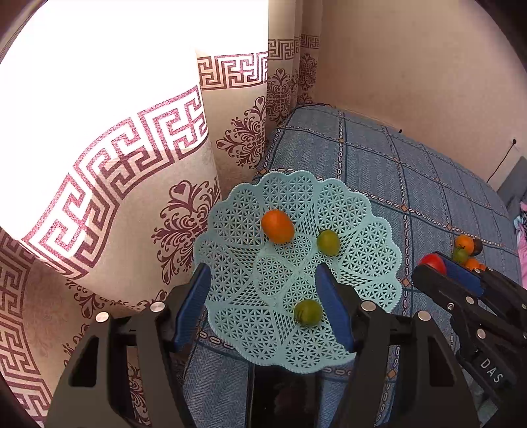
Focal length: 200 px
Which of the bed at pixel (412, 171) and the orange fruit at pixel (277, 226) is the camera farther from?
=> The bed is the farther one.
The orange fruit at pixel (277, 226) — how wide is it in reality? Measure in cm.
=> About 3.3 cm across.
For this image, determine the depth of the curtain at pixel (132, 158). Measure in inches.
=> 4.4 in or so.
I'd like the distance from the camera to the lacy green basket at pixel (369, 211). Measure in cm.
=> 22.0 cm from the camera.
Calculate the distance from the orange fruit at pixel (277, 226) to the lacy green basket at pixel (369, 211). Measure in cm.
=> Somewhere around 11.3 cm.
